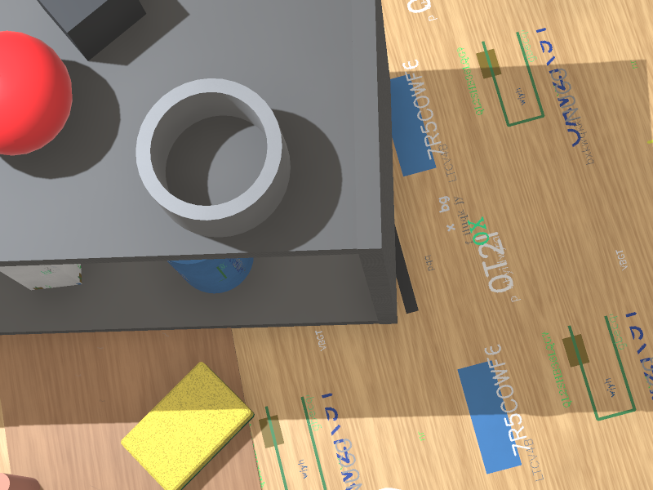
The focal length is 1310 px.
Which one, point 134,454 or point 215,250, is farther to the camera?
point 134,454

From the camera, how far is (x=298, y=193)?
2.887 ft

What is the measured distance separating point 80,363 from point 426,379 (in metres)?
0.310

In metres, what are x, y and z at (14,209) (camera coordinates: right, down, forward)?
(-0.213, -0.024, 0.895)

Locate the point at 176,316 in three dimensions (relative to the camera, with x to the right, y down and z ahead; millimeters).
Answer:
(-133, 63, 1168)

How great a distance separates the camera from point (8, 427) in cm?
117.3

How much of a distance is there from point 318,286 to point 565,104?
28.0 centimetres

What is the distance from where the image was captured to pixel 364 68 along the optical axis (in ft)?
2.937

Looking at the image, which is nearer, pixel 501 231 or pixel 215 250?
pixel 215 250

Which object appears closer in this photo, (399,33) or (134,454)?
(134,454)

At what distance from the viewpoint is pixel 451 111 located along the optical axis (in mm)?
1205

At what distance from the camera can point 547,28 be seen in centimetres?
121.4

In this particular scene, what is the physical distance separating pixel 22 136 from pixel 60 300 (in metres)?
0.354

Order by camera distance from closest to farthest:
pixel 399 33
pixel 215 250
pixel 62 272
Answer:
pixel 215 250
pixel 62 272
pixel 399 33

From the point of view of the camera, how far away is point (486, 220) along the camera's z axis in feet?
3.869

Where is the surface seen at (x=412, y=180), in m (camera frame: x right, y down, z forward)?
(0.078, -0.059, 1.194)

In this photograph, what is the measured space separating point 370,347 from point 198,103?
1.213 ft

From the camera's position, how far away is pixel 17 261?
890 millimetres

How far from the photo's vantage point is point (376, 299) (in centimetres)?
104.7

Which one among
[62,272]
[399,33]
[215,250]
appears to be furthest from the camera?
[399,33]

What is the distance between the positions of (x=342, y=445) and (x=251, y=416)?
8.3 centimetres

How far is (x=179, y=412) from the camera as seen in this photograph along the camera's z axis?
1137 mm

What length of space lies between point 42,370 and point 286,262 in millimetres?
241
